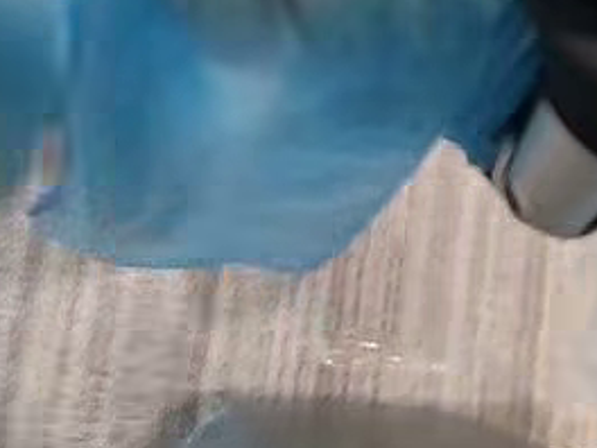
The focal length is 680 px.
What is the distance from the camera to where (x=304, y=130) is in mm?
112

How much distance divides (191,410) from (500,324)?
278mm

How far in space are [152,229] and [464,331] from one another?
511 millimetres

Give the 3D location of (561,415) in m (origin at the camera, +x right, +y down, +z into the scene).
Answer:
(0.253, 0.184, 0.636)

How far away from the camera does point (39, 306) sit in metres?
0.545

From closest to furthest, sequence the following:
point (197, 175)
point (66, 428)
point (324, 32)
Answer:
point (324, 32)
point (197, 175)
point (66, 428)

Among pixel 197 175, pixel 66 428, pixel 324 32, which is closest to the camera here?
pixel 324 32

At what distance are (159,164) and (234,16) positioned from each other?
0.138ft

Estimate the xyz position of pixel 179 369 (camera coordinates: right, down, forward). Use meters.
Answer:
(-0.087, 0.110, 0.562)

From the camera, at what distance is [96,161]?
0.127m

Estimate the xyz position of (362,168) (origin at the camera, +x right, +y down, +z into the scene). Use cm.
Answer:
(1.2, -1.0, 12.7)

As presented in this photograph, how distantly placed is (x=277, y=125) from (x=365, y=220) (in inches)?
1.88

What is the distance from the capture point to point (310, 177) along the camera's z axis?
0.128 metres

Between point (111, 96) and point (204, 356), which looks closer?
point (111, 96)

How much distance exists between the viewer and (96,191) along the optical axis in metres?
0.133

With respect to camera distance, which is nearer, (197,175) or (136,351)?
(197,175)

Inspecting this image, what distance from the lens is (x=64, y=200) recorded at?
0.436ft

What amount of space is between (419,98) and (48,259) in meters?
0.488

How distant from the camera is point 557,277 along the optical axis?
0.637 m

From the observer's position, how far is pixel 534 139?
0.089 metres

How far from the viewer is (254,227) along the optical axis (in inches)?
5.79

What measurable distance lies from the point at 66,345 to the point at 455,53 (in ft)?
1.662
